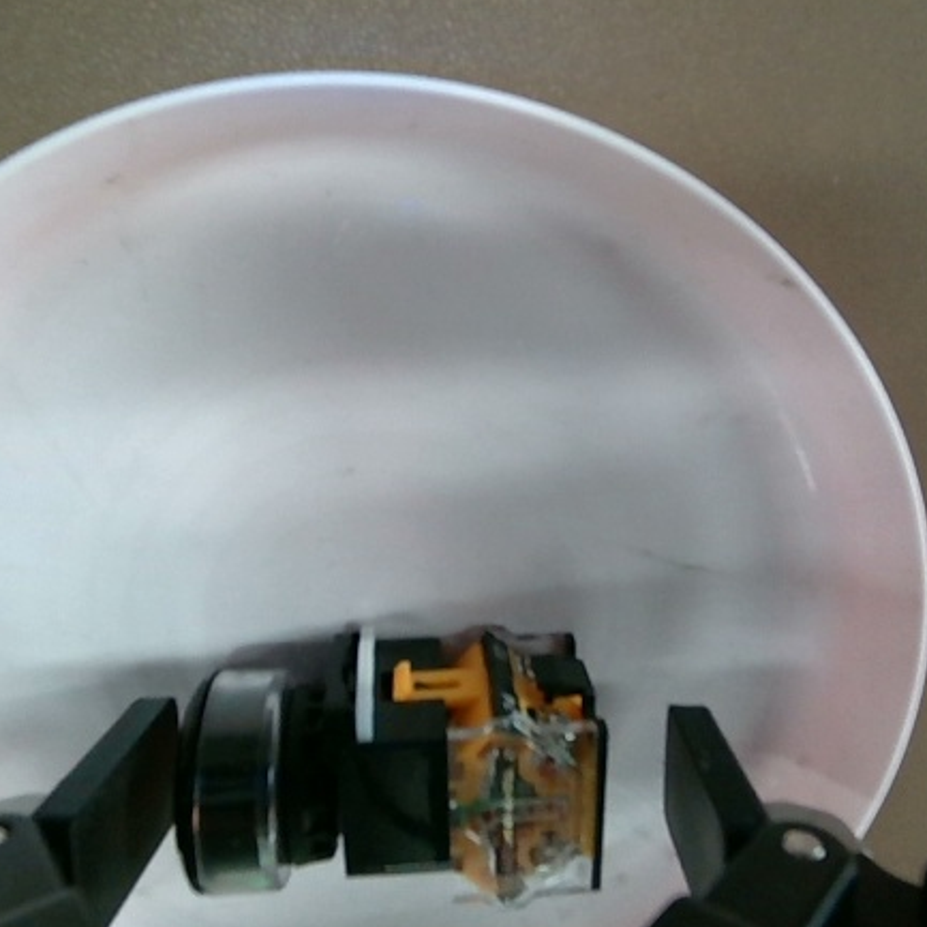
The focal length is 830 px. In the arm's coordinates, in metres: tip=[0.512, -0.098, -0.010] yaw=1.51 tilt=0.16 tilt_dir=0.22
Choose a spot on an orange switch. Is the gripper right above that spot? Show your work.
Orange switch: at (416, 773)
Spot straight below the gripper: (430, 725)
Offset right in the picture ≈ -0.002 m
Offset up in the picture ≈ 0.016 m, ignoring height (the point only appears below the landing spot because of the viewpoint)
Picture right, in the arm's axes = (cos(yaw), sin(yaw)) = (cos(1.51), sin(1.51)) = (0.061, 0.998)
Picture up, in the arm's axes = (-sin(yaw), cos(yaw)) = (-0.998, 0.061)
Move = offset right × picture right + offset up × picture up = -0.002 × (0.061, 0.998) + 0.016 × (-0.998, 0.061) = (-0.016, -0.001) m
New position = tip + move = (0.512, -0.098) + (-0.016, -0.001) = (0.496, -0.099) m
Length of the move = √((-0.016)² + (-0.001)²) = 0.016 m
Lined up (within 0.02 m)? 0.016 < 0.02, so yes
